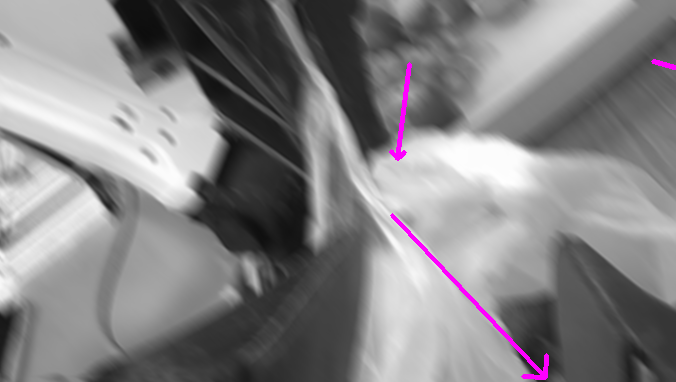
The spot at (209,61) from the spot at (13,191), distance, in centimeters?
Straight-line distance, the spot at (209,61) to the spot at (13,191): 98.2 centimeters.
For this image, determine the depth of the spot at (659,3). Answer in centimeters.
The image puts the spot at (659,3) at a depth of 46.5 centimeters.
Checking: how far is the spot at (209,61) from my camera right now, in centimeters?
Seen from the camera, the spot at (209,61) lies at a depth of 20.1 centimeters.
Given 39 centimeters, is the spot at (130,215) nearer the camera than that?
nope
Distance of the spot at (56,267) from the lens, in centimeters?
Relative to the camera, the spot at (56,267) sits at a depth of 89.4 centimeters.
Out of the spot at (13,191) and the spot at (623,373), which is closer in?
Comparing the spot at (13,191) and the spot at (623,373), the smaller distance from the camera belongs to the spot at (623,373).
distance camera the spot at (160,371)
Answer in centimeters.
Relative to the camera, the spot at (160,371) sits at a depth of 7.8 centimeters.
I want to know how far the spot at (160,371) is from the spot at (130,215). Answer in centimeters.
The segment joining the spot at (160,371) and the spot at (130,215) has a length of 77.0 centimeters.
